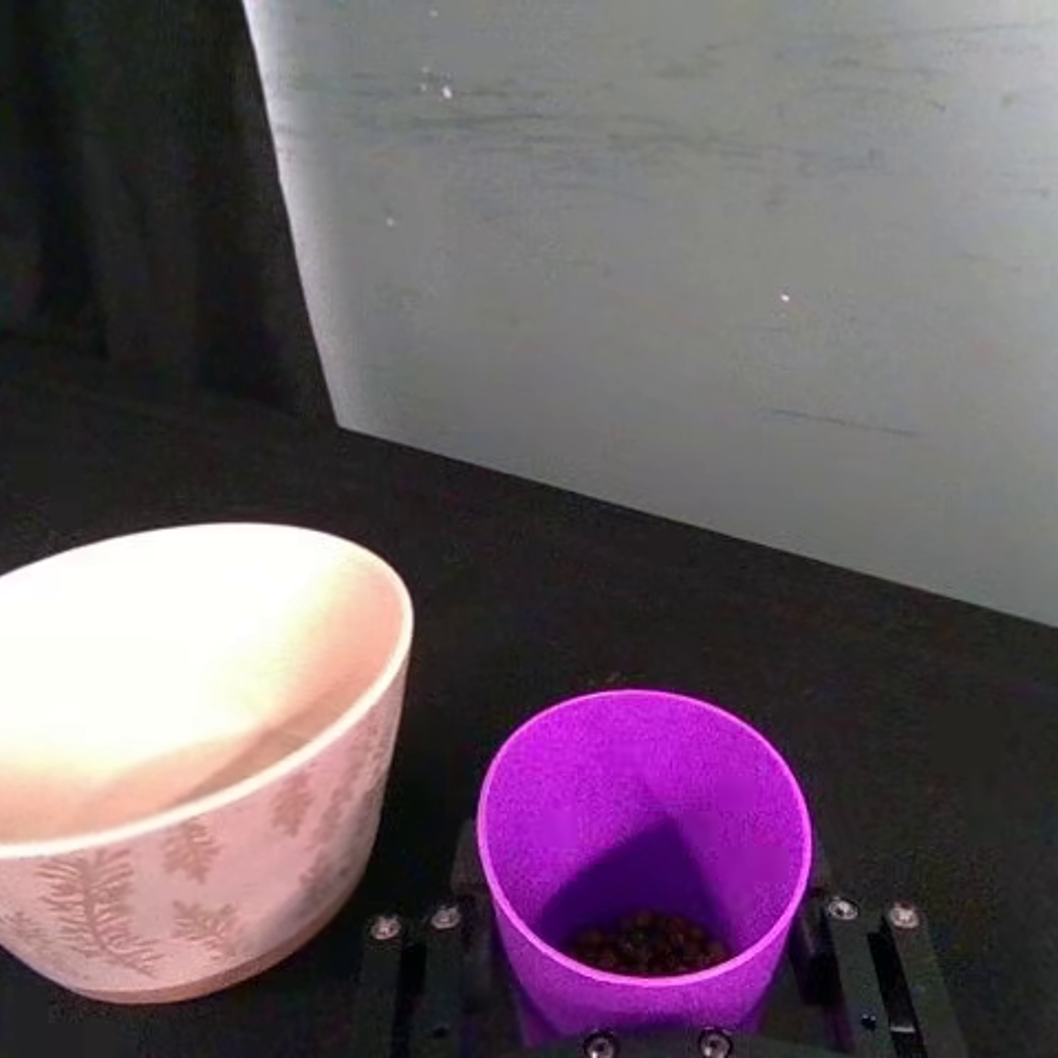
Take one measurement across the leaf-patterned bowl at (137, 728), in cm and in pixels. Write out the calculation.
Physical size ≈ 13.0 cm
Opposite edges: (143, 534), (143, 1001)
Size in the image = 1001 - 534 = 467 px
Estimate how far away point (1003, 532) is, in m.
0.64
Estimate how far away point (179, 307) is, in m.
0.83
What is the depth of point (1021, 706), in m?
0.31
